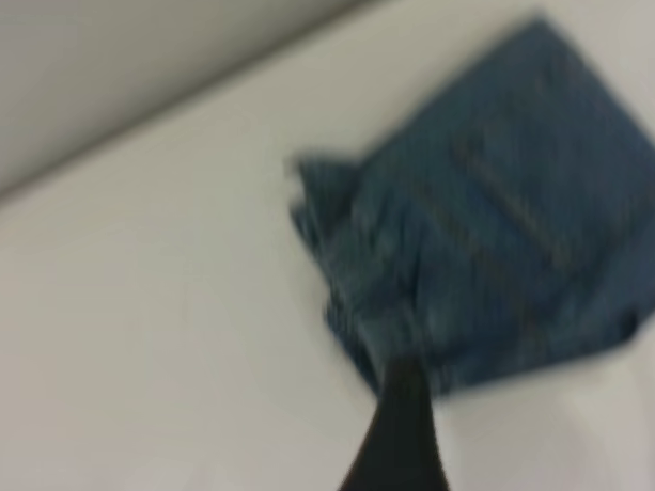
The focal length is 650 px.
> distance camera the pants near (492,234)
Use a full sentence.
The pants near (492,234) lies at roughly 45.8 cm from the camera.
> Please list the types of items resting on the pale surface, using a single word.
Clothing
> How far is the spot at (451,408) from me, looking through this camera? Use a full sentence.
From where the picture was taken, the spot at (451,408) is about 45.9 cm away.
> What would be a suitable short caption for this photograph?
Folded garment on a pale surface
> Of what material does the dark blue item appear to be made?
Fabric, possibly denim
